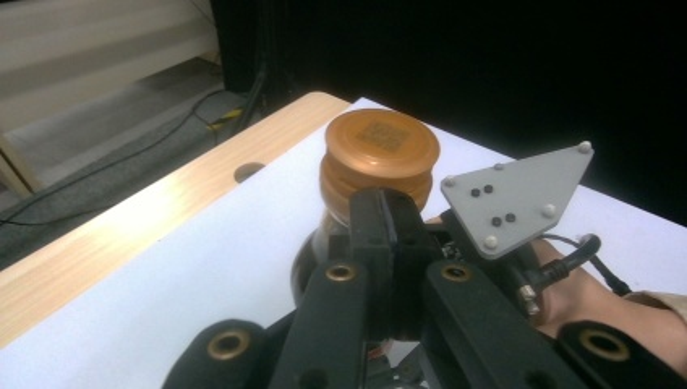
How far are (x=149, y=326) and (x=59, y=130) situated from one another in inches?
65.73

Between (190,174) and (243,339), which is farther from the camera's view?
(190,174)

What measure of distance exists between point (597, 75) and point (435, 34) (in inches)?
13.57

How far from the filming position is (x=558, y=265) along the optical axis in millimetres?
161

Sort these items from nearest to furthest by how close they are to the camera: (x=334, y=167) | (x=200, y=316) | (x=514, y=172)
(x=334, y=167), (x=514, y=172), (x=200, y=316)

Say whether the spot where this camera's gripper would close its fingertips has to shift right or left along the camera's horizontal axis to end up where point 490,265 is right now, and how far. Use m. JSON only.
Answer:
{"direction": "right", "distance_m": 0.059}

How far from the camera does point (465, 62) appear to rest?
80.6cm

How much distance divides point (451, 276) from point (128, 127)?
72.76 inches

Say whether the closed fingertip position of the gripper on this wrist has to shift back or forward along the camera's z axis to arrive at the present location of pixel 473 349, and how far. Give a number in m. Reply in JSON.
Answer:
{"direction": "back", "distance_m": 0.061}

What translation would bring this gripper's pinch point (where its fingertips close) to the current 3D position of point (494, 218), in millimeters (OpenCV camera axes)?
(61, 3, 49)

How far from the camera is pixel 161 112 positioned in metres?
1.694

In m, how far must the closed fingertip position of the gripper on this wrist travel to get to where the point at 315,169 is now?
0.366

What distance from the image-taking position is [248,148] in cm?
52.8

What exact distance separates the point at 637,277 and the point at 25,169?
1698mm

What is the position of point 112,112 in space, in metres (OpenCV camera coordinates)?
(-1.094, -0.389, 1.652)

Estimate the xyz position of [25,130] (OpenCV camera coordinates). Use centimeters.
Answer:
(-136.8, -27.6, 149.8)

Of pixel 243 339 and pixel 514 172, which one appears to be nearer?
pixel 243 339

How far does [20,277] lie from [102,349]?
0.478 feet

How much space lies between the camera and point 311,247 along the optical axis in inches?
6.46

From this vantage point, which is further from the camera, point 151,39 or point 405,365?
point 151,39

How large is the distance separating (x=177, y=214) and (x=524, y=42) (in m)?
0.715

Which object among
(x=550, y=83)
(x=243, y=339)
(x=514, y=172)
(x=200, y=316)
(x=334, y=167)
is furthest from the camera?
(x=550, y=83)

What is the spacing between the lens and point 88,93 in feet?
4.251

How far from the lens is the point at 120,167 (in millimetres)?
1411

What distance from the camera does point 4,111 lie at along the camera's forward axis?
110.0 cm

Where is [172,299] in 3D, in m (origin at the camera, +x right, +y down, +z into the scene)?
(-0.160, 0.097, 0.327)

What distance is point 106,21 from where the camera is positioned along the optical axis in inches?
49.08
